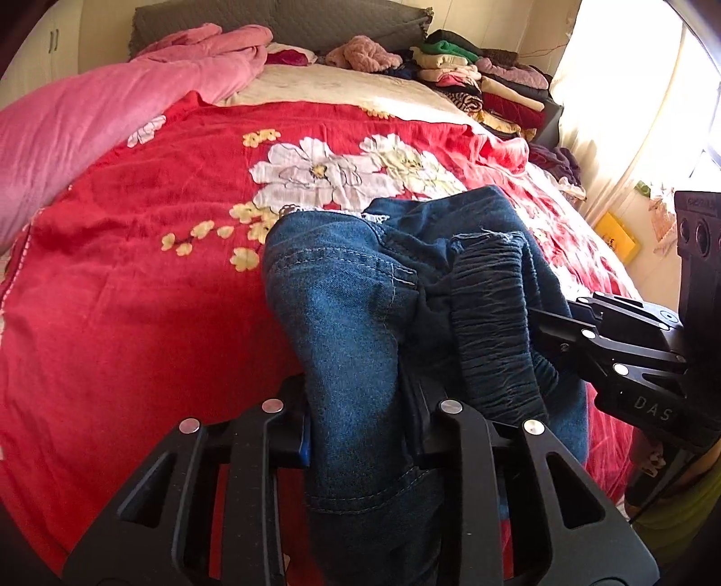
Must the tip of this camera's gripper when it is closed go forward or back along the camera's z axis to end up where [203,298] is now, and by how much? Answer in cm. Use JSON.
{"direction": "forward", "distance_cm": 3.6}

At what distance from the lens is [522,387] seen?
9.5 cm

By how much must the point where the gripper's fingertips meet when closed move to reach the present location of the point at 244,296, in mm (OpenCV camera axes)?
(-77, -29, 44)

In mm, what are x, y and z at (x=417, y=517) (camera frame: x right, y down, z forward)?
(20, 81, 72)

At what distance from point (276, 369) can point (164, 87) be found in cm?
55.8

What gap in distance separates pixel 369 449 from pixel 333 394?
0.02 m

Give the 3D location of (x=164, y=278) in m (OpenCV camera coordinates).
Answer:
(-0.145, -0.007, 0.170)

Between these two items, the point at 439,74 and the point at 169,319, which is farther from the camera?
the point at 439,74

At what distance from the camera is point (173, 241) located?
0.19m

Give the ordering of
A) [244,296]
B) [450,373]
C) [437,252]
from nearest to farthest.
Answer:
[450,373]
[437,252]
[244,296]

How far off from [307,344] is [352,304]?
24mm

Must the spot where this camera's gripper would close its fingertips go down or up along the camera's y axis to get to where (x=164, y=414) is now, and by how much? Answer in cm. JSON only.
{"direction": "down", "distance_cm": 3.5}

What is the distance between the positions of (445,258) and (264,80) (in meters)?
1.02

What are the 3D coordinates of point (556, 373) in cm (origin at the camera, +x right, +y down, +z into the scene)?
(9.3, 4.0, 10.3)

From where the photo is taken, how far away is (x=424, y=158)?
0.38 m

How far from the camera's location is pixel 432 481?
0.08m

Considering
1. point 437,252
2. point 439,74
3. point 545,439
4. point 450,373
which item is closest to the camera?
point 545,439

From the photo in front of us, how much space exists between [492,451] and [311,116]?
0.49 m

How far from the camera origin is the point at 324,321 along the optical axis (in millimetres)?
96

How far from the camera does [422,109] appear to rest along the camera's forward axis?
0.76m

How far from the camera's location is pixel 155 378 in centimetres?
12.4

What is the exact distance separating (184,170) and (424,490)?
0.32 metres

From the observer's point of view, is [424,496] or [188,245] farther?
[188,245]

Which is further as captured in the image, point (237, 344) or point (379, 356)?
point (237, 344)

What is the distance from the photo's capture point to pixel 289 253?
117 millimetres

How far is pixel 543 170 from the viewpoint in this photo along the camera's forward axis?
3.955ft

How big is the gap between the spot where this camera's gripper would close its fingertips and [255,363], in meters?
0.06
